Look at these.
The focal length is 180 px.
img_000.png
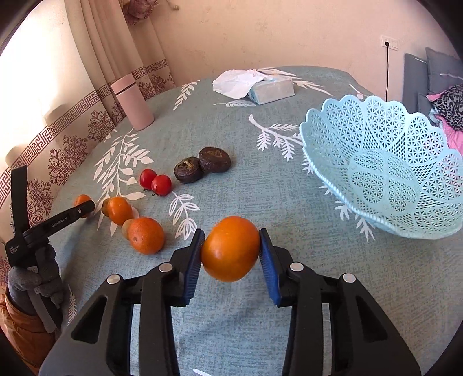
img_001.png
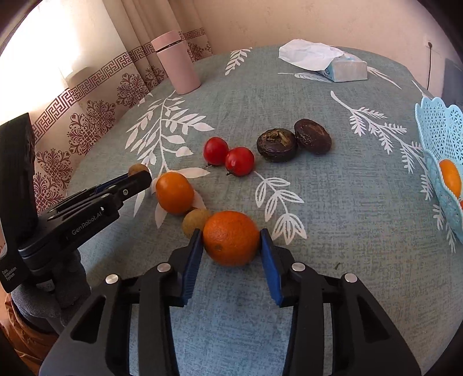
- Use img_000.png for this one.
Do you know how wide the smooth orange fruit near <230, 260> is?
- For the smooth orange fruit near <230, 260>, the width is 3.2 cm.
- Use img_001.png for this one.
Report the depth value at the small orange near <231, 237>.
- Seen from the camera, the small orange near <231, 237> lies at a depth of 10.3 cm.
